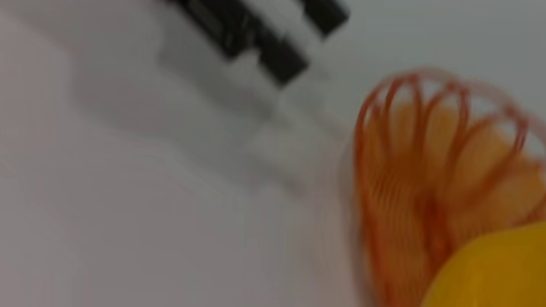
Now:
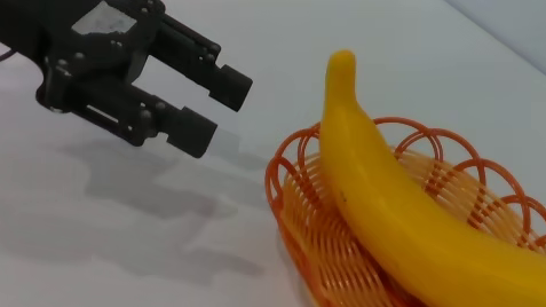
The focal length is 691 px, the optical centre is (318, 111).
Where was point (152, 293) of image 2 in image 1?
[211, 196]
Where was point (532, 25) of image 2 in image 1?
out of view
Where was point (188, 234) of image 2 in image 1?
[251, 139]
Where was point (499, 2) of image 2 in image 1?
out of view
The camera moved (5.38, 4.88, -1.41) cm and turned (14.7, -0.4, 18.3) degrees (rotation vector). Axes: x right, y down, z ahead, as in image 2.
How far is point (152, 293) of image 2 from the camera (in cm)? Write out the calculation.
In image 1: (211, 196)
Lens distortion: small
Corrected for the turn = (211, 196) rotated by (-14.7, 0.4, -18.3) degrees = (272, 415)
Shift in y = 415 − 293 = 122 px
Pixels from centre = 415 − 111 = 304 px
Depth = (focal length × move down − pixels from centre × move ahead) / shift = (691 × 4.88 − 304 × (-1.41)) / 122 = (3372.08 − (-428.64)) / 122 = 3800.72 / 122 = 31.2 cm
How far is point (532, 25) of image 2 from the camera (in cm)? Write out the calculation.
In image 1: out of view, so can't triangulate
Depth ≈ 58.9 cm
